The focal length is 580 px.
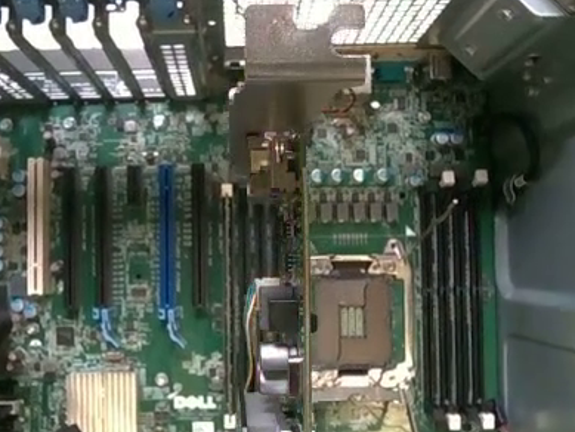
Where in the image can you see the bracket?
(305, 51)

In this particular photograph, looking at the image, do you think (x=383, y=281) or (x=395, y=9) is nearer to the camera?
(x=395, y=9)

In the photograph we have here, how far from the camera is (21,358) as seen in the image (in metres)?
0.348

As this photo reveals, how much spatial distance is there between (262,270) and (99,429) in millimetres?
143

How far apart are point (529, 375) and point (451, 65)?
7.36 inches

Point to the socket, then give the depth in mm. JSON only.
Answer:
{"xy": [356, 318], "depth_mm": 373}

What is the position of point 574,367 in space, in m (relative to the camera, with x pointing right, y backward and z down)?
(0.140, -0.298, 0.075)

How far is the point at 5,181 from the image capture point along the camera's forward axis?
36.1cm

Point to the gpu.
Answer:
(271,324)

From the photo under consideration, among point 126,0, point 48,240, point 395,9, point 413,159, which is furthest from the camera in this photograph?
point 413,159

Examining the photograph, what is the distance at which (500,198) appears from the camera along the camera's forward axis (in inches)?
14.93

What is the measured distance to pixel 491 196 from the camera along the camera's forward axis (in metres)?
0.385

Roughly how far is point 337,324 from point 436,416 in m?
0.079

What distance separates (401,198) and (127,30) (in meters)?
0.200

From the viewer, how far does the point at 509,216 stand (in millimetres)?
372

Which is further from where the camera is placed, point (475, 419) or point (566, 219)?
point (475, 419)

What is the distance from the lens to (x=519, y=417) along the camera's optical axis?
0.351m

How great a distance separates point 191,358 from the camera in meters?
0.362

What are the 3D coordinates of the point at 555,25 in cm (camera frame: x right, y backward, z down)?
(11.4, -26.5, -8.1)

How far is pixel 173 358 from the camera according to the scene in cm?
36.1
